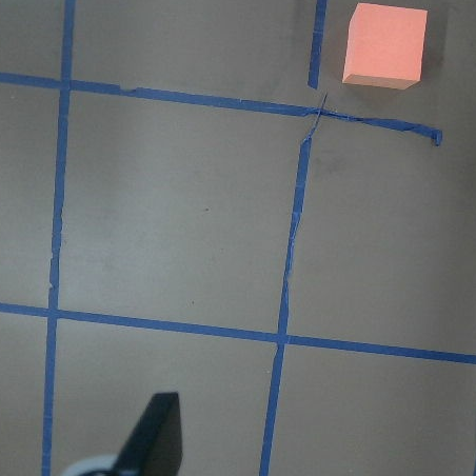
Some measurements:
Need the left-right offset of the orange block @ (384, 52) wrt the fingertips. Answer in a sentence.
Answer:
To be in line with the orange block @ (384, 52), the fingertips should slide 6.8 centimeters right.
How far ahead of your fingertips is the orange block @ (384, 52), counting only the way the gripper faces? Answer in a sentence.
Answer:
The axial distance from the jaws to the orange block @ (384, 52) is 28.4 centimeters.
